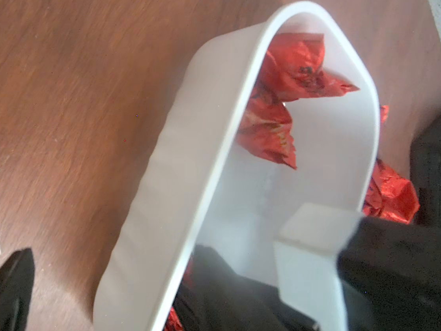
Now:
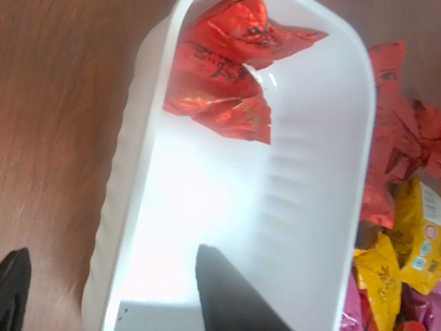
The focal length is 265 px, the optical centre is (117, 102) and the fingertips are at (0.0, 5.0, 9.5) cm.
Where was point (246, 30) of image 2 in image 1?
[299, 68]
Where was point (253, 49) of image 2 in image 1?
[294, 84]
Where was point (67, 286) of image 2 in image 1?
[81, 276]
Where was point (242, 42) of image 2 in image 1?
[288, 76]
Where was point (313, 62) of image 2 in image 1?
[333, 108]
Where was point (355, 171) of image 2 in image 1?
[355, 202]
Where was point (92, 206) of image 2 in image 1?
[121, 198]
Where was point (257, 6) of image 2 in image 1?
[318, 49]
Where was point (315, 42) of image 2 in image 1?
[346, 92]
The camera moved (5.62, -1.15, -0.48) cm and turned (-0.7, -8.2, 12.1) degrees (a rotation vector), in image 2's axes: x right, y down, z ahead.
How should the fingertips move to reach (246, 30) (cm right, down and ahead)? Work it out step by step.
Same point in image 1: (299, 68)
Lens distortion: small
With the camera's turn undone = (299, 68) rotated by (0.7, 8.2, -12.1) degrees = (348, 14)
Disparity in x = 348 - 246 = 102 px
Pixels from centre = 348 - 117 = 231 px
Depth = (focal length * move right - pixels from centre * move ahead) / disparity = (265 * 5.62 - 231 * (-0.48)) / 102 = (1489.3 - (-110.88)) / 102 = 1600.18 / 102 = 15.7 cm
Right of the camera ~ 7.7 cm
Down from the camera ~ -4.0 cm
From the fingertips = (right, down, depth) - fingertips = (7.7, -4.0, 15.7) - (0.0, 5.0, 9.5) = (7.7, -9.0, 6.2) cm
Between the fingers? no
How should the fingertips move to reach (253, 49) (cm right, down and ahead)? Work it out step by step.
Same point in image 1: (294, 84)
Lens distortion: small
With the camera's turn undone = (294, 84) rotated by (0.7, 8.2, -12.1) degrees = (346, 33)
Disparity in x = 346 - 253 = 93 px
Pixels from centre = 346 - 117 = 229 px
Depth = (focal length * move right - pixels from centre * move ahead) / disparity = (265 * 5.62 - 229 * (-0.48)) / 93 = (1489.3 - (-109.92)) / 93 = 1599.22 / 93 = 17.2 cm
Right of the camera ~ 8.9 cm
Down from the camera ~ -3.3 cm
From the fingertips = (right, down, depth) - fingertips = (8.9, -3.3, 17.2) - (0.0, 5.0, 9.5) = (8.9, -8.3, 7.7) cm
Between the fingers? no
